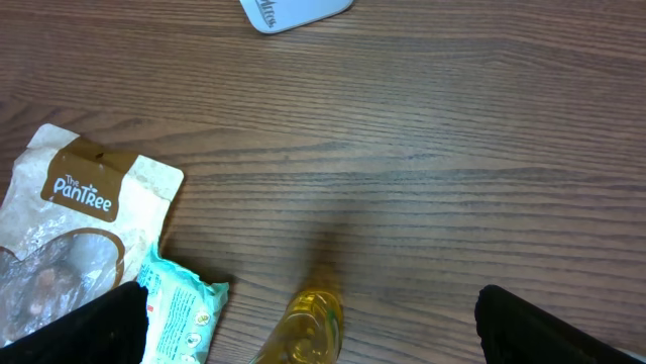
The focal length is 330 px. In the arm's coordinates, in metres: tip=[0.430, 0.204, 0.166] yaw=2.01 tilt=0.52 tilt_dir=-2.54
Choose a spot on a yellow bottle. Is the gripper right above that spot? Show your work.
Yellow bottle: pixel (304, 342)
Spot straight below the gripper: (340, 241)
Offset right in the image ≈ -0.016 m
Offset up in the image ≈ -0.046 m
Image right, in the arm's axes = (cos(yaw), sin(yaw)) = (cos(2.01), sin(2.01)) = (-0.425, 0.905)
Image up, in the arm's axes = (-sin(yaw), cos(yaw)) = (-0.905, -0.425)
Move = offset right × image right + offset up × image up = -0.016 × (-0.425, 0.905) + (-0.046) × (-0.905, -0.425) = (0.048, 0.005) m
Target = tip + move = (0.430, 0.204) + (0.048, 0.005) = (0.478, 0.209) m
Distance to move = √(0.048² + 0.005²) = 0.048 m
Lined up (within 0.02 m)? 0.048 ≥ 0.02, so no
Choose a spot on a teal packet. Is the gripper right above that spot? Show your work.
Teal packet: pixel (187, 301)
Spot straight below the gripper: (340, 241)
Offset right in the image ≈ -0.111 m
Offset up in the image ≈ -0.043 m
Image right, in the arm's axes = (cos(yaw), sin(yaw)) = (cos(2.01), sin(2.01)) = (-0.425, 0.905)
Image up, in the arm's axes = (-sin(yaw), cos(yaw)) = (-0.905, -0.425)
Move = offset right × image right + offset up × image up = -0.111 × (-0.425, 0.905) + (-0.043) × (-0.905, -0.425) = (0.086, -0.082) m
Target = tip + move = (0.430, 0.204) + (0.086, -0.082) = (0.516, 0.122) m
Distance to move = √(0.086² + (-0.082)²) = 0.119 m
Lined up (within 0.02 m)? 0.119 ≥ 0.02, so no
